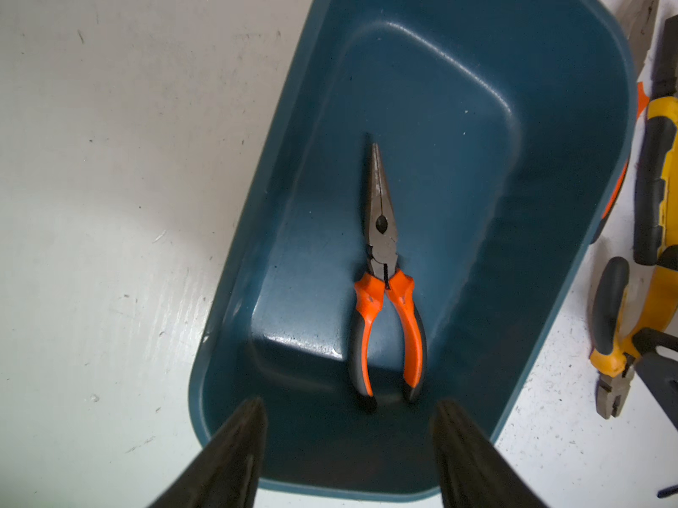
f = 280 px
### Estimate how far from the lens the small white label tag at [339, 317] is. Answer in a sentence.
This image doesn't seem to have a small white label tag in it.

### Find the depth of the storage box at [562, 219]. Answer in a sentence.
The estimated depth of the storage box at [562, 219] from the camera is 15.9 cm.

